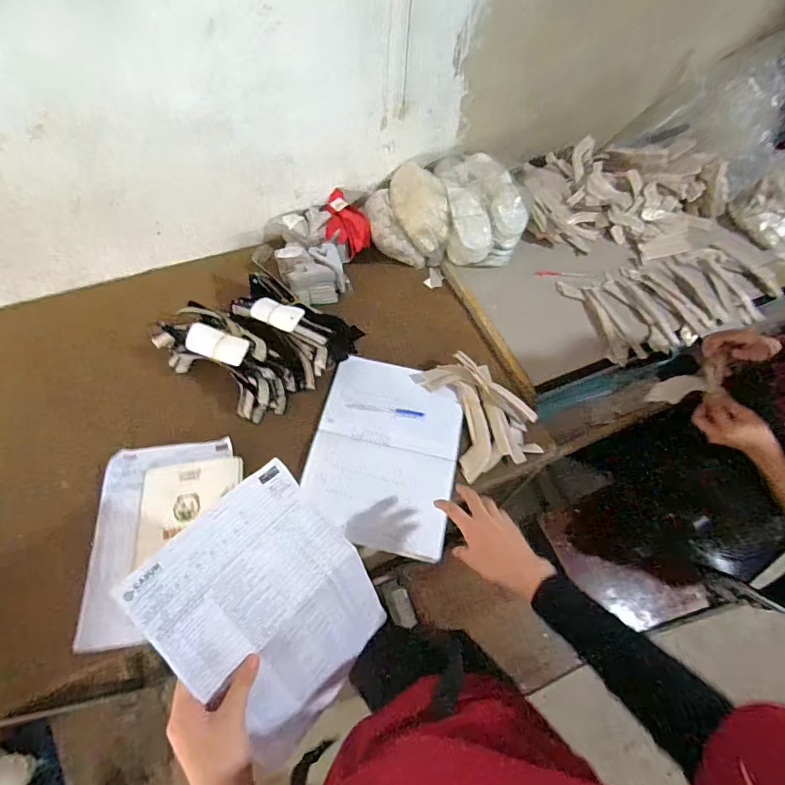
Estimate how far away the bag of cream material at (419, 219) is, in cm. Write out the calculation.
Endpoints: (396, 169), (443, 257)
Physical size ≈ 22.0 cm
Size in the image = √((443 - 396)² + (257 - 169)²) = 100 px
Focal length ≈ 450 px
Depth = focal length · physical size / size in the image = 450 · 22.0 / 100 = 99.0 cm
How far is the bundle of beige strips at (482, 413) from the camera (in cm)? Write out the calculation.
Endpoints: (459, 351), (516, 464)
Physical size ≈ 23.1 cm
Size in the image = √((516 - 459)² + (464 - 351)²) = 127 px
Depth = focal length · physical size / size in the image = 450 · 23.1 / 127 = 81.9 cm
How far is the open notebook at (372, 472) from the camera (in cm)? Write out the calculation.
Endpoints: (404, 366), (363, 547)
Physical size ≈ 32.2 cm
Size in the image = √((404 - 363)² + (547 - 366)²) = 186 px
Depth = focal length · physical size / size in the image = 450 · 32.2 / 186 = 77.9 cm
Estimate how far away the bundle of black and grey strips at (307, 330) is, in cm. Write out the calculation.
Endpoints: (248, 281), (357, 351)
Physical size ≈ 24.6 cm
Size in the image = √((357 - 248)² + (351 - 281)²) = 130 px
Depth = focal length · physical size / size in the image = 450 · 24.6 / 130 = 85.2 cm
